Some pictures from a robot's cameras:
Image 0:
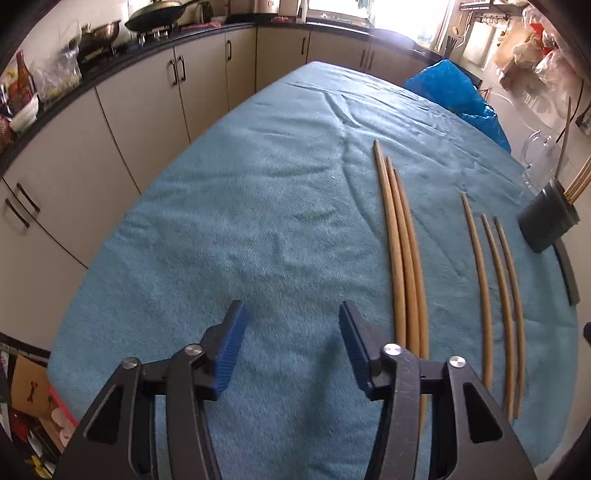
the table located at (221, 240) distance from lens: 14cm
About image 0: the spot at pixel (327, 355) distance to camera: 12cm
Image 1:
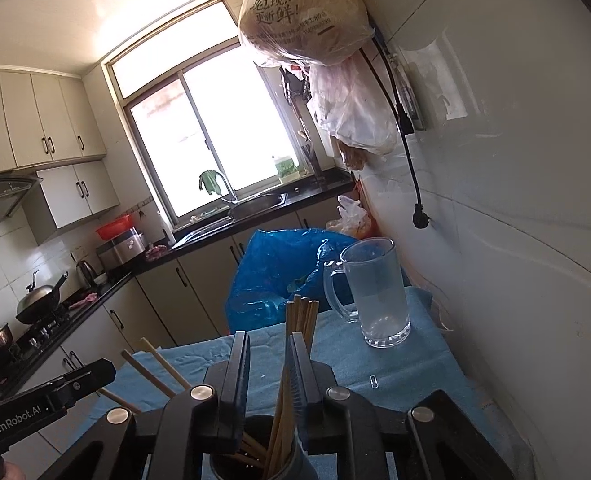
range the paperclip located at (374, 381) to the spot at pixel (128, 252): 164cm
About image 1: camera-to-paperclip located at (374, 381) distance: 33cm
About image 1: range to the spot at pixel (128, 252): 149cm
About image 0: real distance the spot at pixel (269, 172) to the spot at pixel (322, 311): 12cm
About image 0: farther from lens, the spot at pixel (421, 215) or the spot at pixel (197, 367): the spot at pixel (421, 215)
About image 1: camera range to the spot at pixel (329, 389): 8cm
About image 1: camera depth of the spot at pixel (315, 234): 79cm
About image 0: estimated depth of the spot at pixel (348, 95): 31cm
